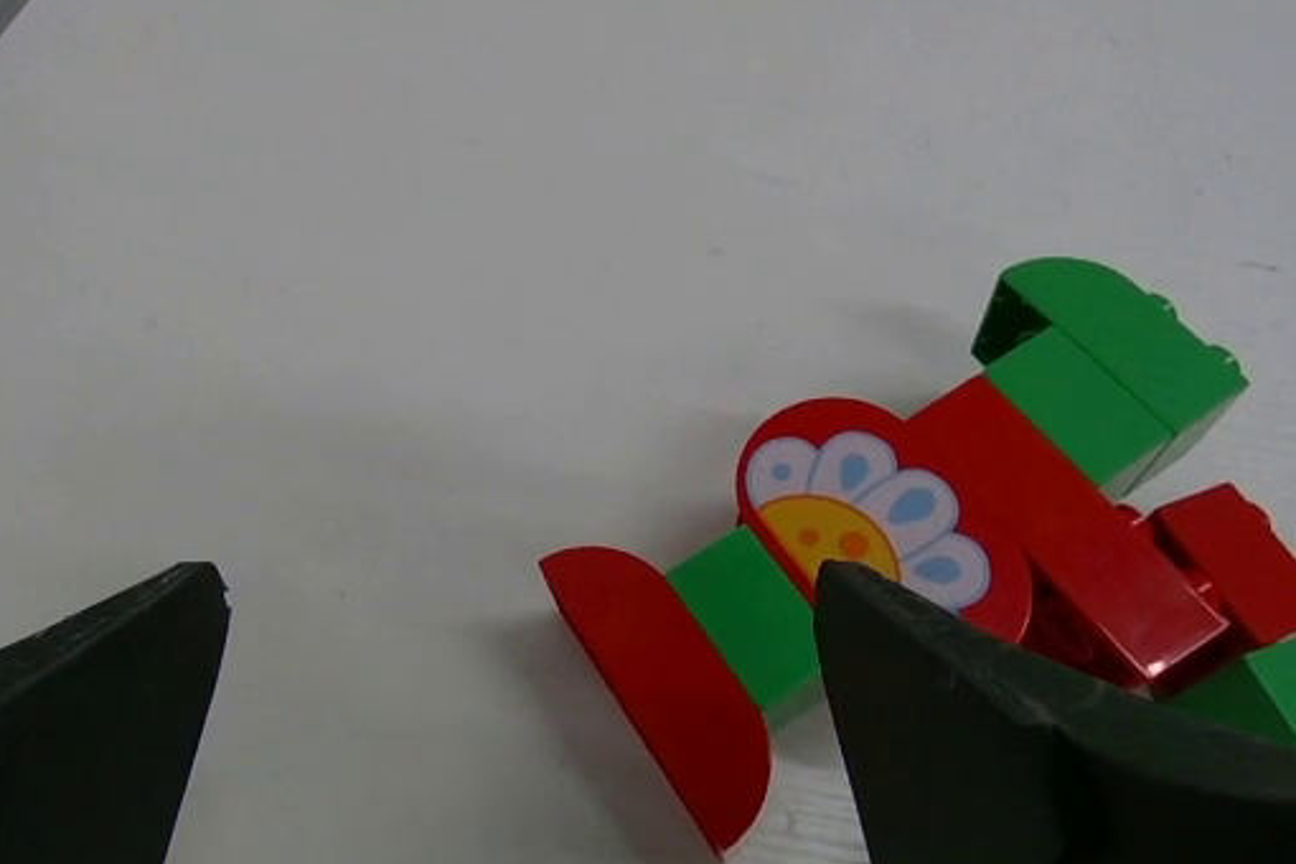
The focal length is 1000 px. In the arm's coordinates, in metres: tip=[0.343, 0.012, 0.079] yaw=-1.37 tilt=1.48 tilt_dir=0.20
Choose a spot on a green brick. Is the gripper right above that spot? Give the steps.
Green brick: at (1185, 377)
Going straight down, the gripper lands at: (527, 740)
Gap right in the picture ≈ 0.129 m
Gap up in the picture ≈ 0.051 m
Picture right, in the arm's axes = (cos(yaw), sin(yaw)) = (cos(-1.37), sin(-1.37)) = (0.199, -0.980)
Picture up, in the arm's axes = (-sin(yaw), cos(yaw)) = (0.980, 0.199)
Move = gap right × picture right + gap up × picture up = 0.129 × (0.199, -0.980) + 0.051 × (0.980, 0.199) = (0.076, -0.116) m
New position = tip + move = (0.343, 0.012) + (0.076, -0.116) = (0.419, -0.104) m
Distance to move = √(0.076² + (-0.116)²) = 0.139 m
Lined up (within 0.02 m)? 0.139 ≥ 0.02, so no
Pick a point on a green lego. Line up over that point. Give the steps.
Green lego: at (1048, 377)
Going straight down, the gripper lands at: (527, 740)
Gap right in the picture ≈ 0.104 m
Gap up in the picture ≈ 0.053 m
Picture right, in the arm's axes = (cos(yaw), sin(yaw)) = (cos(-1.37), sin(-1.37)) = (0.199, -0.980)
Picture up, in the arm's axes = (-sin(yaw), cos(yaw)) = (0.980, 0.199)
Move = gap right × picture right + gap up × picture up = 0.104 × (0.199, -0.980) + 0.053 × (0.980, 0.199) = (0.073, -0.091) m
New position = tip + move = (0.343, 0.012) + (0.073, -0.091) = (0.416, -0.079) m
Distance to move = √(0.073² + (-0.091)²) = 0.117 m
Lined up to begin with (within 0.02 m)? 0.117 ≥ 0.02, so no
